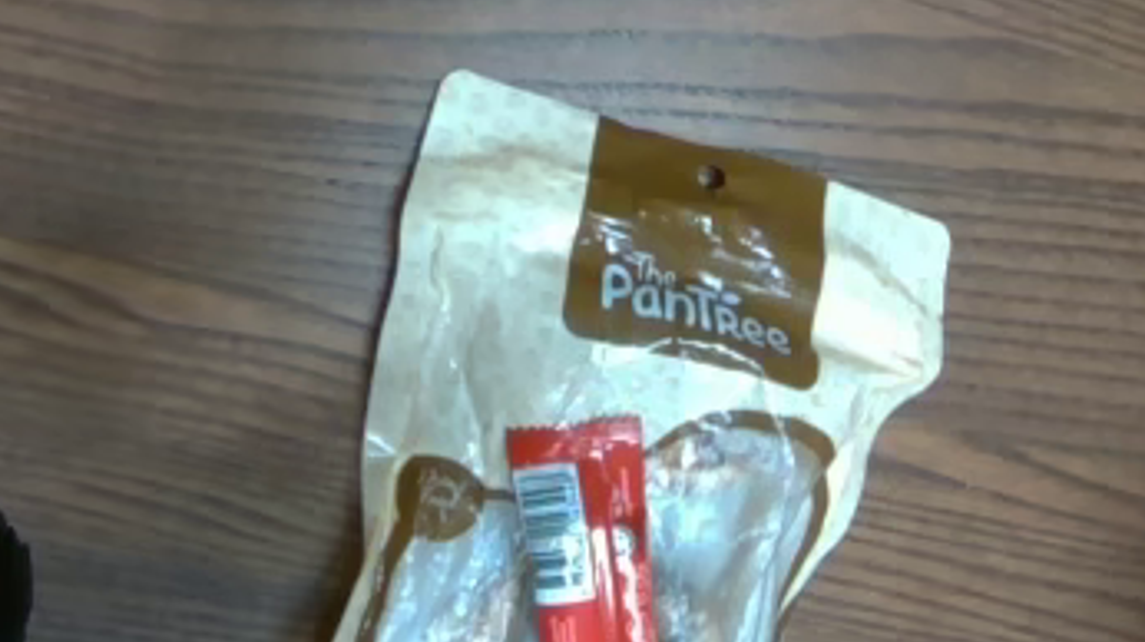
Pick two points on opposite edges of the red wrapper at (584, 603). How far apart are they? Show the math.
Real size ≈ 2.8 cm
Opposite edges: (536, 608), (648, 597)
Size in the image = √((648 − 536)² + (608 − 597)²) = 113 px
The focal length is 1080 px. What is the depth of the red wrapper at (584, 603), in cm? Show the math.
Depth = focal length × real size ÷ size in the image = 1080 × 2.8 ÷ 113 = 26.8 cm
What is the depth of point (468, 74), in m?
0.290
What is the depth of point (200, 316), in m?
0.273
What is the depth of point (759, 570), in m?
0.281
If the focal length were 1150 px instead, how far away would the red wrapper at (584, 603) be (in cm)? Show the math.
Depth = focal length × real size ÷ size in the image = 1150 × 2.8 ÷ 113 = 28.5 cm
